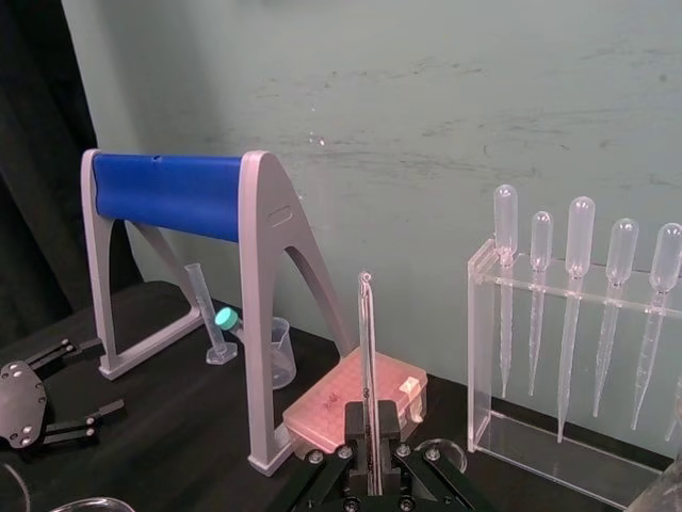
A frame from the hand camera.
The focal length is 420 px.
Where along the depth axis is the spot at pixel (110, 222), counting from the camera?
I'd say 50.3 cm.

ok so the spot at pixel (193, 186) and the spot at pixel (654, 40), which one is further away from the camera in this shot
The spot at pixel (654, 40) sits farther back.

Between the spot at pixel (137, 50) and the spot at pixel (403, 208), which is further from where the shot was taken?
The spot at pixel (137, 50) is the more distant one.

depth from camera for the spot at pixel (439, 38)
Roughly 56.3 cm from the viewpoint.

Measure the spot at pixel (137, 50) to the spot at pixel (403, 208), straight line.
Estimated: 75.9 cm.

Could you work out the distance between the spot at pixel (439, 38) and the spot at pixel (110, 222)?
About 48.7 cm, straight-line.

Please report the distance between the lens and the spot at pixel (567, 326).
Its depth is about 29.8 cm.

